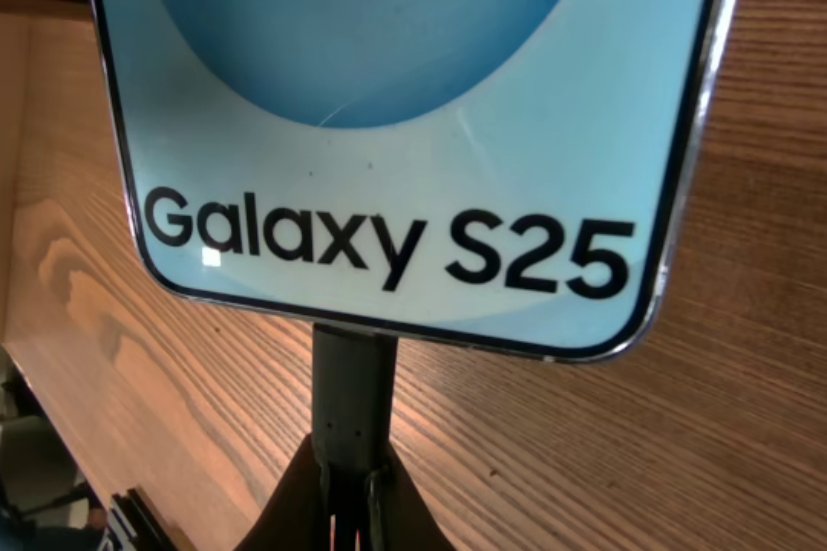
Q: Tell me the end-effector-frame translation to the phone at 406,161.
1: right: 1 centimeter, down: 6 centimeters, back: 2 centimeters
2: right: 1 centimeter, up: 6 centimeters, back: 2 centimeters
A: 2
